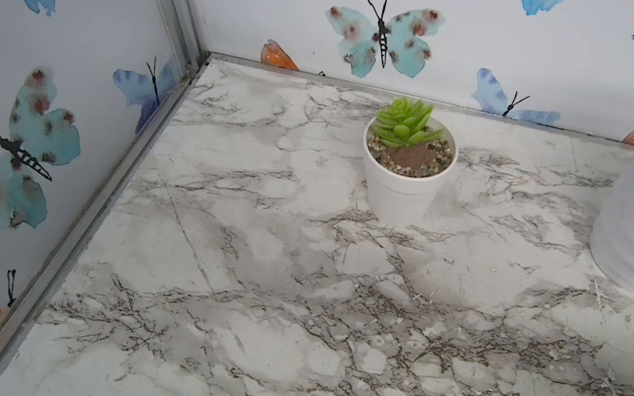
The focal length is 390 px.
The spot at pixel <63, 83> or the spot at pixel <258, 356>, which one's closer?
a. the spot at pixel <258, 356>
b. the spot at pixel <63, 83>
a
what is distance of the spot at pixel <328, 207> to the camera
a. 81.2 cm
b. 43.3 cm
b
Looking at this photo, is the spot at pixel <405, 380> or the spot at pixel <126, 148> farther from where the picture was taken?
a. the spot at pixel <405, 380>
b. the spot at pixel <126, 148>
b
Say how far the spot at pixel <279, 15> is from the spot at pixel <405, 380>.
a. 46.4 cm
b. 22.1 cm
a
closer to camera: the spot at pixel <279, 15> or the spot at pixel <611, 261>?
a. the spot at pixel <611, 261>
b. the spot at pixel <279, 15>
a
